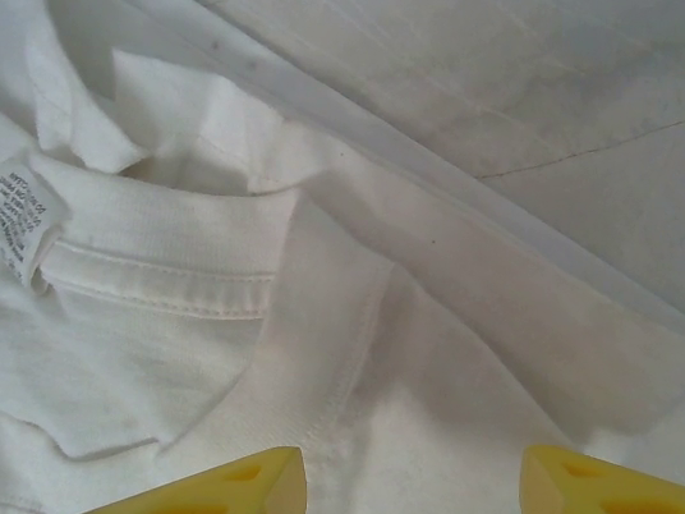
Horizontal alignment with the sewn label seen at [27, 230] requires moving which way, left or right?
left

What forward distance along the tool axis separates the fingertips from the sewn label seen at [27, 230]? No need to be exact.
0.04m

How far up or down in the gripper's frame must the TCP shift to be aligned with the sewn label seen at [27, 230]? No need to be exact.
0.03m up

